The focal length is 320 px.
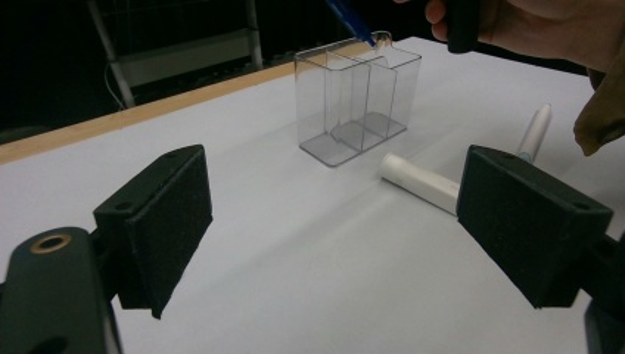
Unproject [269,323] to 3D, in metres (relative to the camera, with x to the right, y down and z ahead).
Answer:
(-0.028, 0.093, 0.203)

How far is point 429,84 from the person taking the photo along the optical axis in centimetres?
48.9

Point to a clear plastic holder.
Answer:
(357, 101)

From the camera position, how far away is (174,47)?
166.1cm

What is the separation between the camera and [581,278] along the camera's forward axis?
69 millimetres

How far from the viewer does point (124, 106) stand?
63.81 inches

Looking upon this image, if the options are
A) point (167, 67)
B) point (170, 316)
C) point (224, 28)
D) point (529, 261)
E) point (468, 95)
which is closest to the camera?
point (529, 261)

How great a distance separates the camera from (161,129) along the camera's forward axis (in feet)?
1.32

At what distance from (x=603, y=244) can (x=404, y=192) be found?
0.765 ft

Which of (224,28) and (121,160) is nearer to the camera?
(121,160)

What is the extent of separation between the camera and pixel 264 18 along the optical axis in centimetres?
228.3

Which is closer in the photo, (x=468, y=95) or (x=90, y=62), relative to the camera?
(x=468, y=95)

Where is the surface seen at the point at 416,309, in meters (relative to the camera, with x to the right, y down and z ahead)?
(0.068, 0.086, 0.209)

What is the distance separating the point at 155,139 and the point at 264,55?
7.331 feet

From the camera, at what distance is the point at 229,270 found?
23.5cm

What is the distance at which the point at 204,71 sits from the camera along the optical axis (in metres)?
2.15

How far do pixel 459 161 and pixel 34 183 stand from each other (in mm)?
435

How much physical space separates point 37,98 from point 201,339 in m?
1.82
